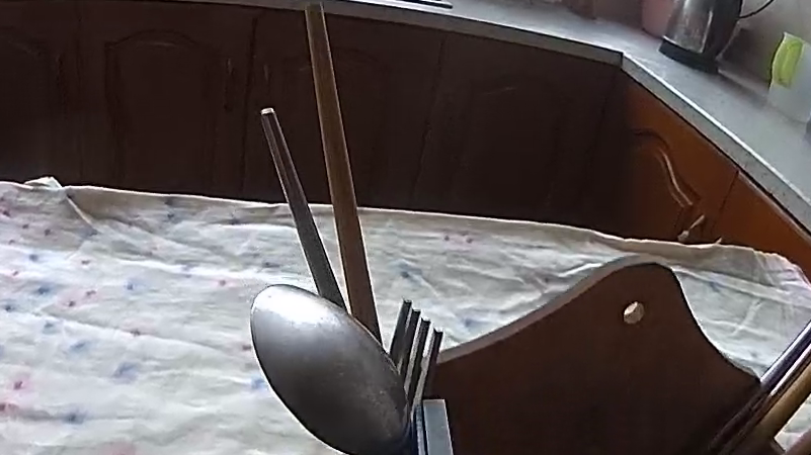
### Report the longest visible dimension of the metal spoon near 325,366. (in centimeters)
I'd put the metal spoon near 325,366 at 3.7 centimetres.

### Estimate the camera's range to the kettle near 708,5. (in centimeters)
115.4 centimetres, roughly.

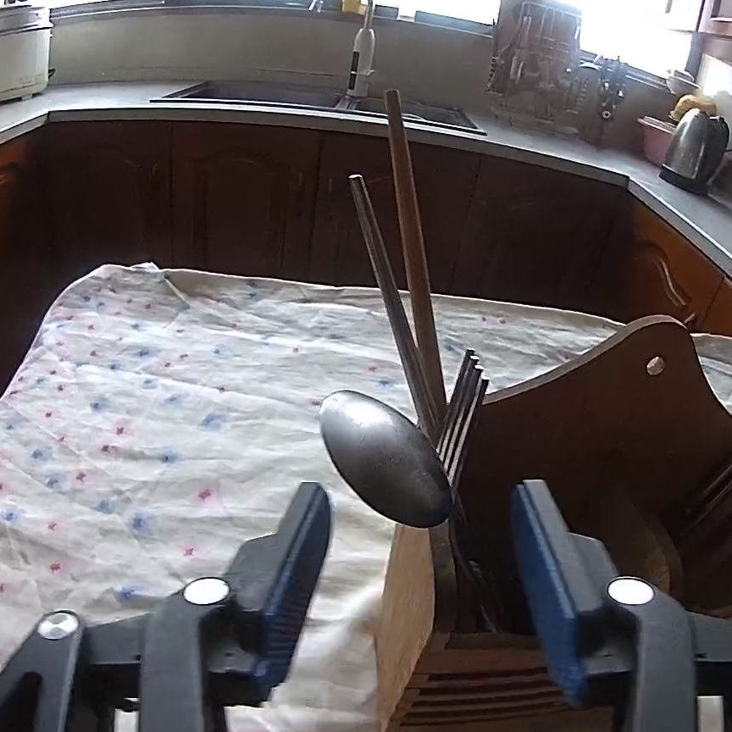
### Estimate the camera's range to the kettle near 697,146. (in centimeters)
112.9 centimetres, roughly.

